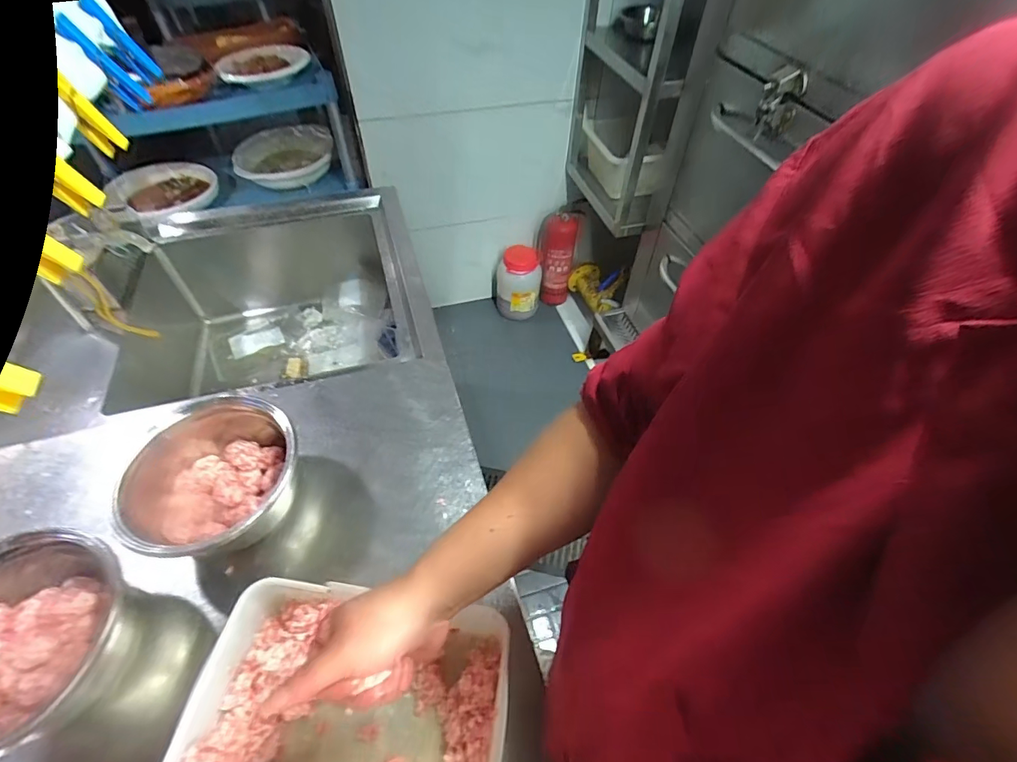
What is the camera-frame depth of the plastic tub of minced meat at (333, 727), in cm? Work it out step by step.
Edge pixels: (189, 697), (507, 695)
Real size across the line of sight: about 32.8 cm
Apparent size = sqrt((507 - 189)^2 + (697 - 695)^2) = 318 px
Focal length: about 460 px
Distance from the camera = focal length * real size / apparent size = 460 * 32.8 / 318 = 47.4 cm
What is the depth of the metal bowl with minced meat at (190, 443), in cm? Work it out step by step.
Edge pixels: (117, 485), (294, 485)
Real size across the line of sight: about 23.4 cm
Apparent size = 294 - 117 = 177 px
Distance from the camera = focal length * real size / apparent size = 460 * 23.4 / 177 = 60.8 cm
